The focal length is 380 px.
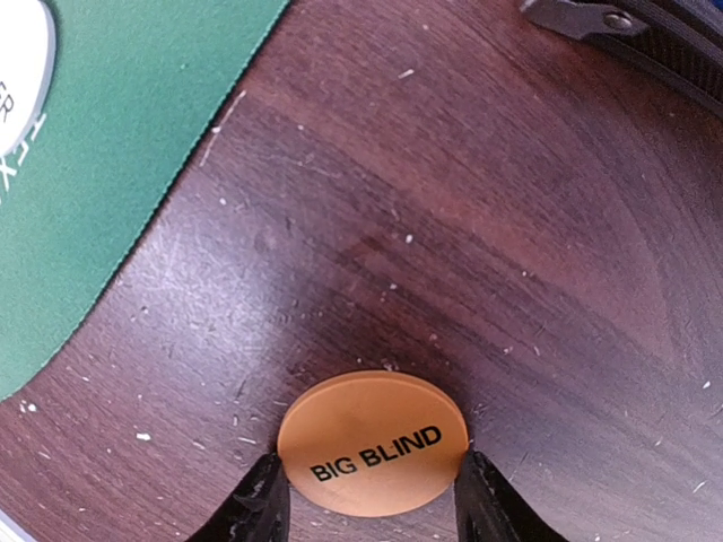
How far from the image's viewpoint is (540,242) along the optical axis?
0.258ft

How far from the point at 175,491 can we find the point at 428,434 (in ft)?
0.273

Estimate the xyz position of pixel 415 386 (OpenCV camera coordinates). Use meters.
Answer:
(0.011, 0.027, 0.084)

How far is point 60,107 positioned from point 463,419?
0.410 ft

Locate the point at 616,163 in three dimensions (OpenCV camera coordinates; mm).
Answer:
(58, -24, 74)

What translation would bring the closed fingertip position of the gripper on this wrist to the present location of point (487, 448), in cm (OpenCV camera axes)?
(3.1, -0.6, 0.1)

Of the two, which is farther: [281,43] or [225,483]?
[225,483]

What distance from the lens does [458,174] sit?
0.246ft

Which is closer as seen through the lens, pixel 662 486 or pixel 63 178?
pixel 63 178

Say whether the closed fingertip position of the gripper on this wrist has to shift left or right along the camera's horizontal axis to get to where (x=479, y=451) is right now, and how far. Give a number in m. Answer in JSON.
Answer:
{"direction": "right", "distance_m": 0.028}

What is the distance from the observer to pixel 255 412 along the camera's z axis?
0.089 meters

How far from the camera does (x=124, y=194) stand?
7.3 centimetres

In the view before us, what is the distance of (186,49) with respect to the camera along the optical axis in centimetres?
6.5

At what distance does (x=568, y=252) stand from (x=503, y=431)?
0.163ft

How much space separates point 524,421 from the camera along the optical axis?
0.298 ft

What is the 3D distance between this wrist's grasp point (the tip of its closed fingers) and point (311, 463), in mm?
17

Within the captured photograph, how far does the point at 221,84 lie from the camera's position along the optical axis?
0.068m

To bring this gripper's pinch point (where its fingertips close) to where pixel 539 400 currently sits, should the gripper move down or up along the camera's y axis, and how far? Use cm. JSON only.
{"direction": "up", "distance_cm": 2.0}

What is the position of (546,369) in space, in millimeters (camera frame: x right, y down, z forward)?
(45, 25, 87)

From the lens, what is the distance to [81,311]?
80mm

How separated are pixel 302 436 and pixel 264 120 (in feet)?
0.236

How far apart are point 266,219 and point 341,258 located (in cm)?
1.8

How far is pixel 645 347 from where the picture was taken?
8.6cm

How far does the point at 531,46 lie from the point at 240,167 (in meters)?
0.067
